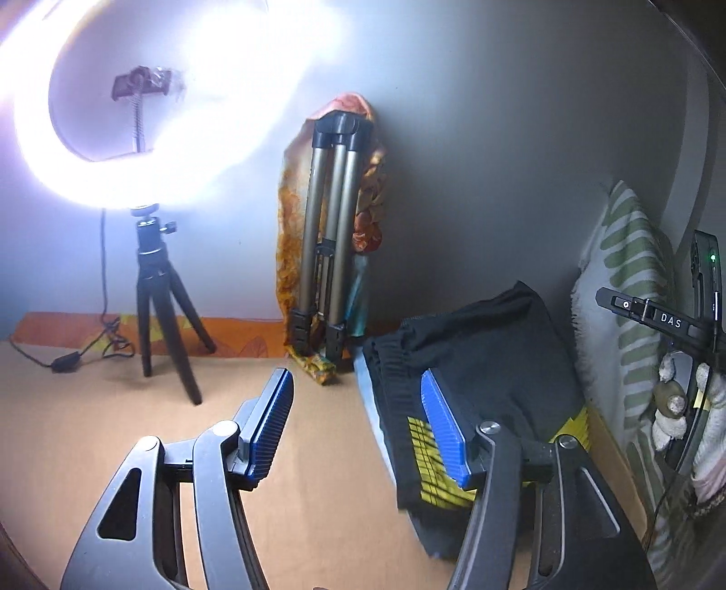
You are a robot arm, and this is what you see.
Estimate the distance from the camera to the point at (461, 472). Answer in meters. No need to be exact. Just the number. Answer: 0.06
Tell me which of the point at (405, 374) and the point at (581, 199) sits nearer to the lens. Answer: point at (405, 374)
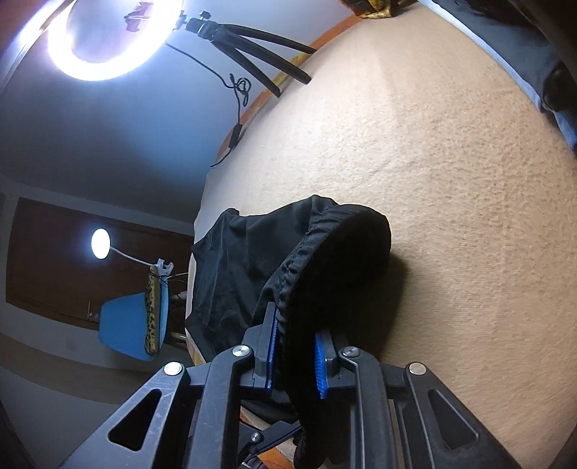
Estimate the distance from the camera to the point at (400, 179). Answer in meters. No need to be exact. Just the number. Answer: 0.13
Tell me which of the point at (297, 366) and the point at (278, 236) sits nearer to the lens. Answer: point at (297, 366)
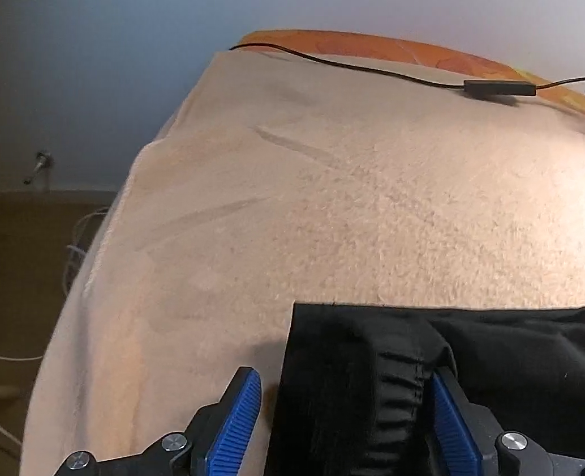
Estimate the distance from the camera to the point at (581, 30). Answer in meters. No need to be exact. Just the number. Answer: 0.27
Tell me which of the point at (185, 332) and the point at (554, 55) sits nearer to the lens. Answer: point at (185, 332)
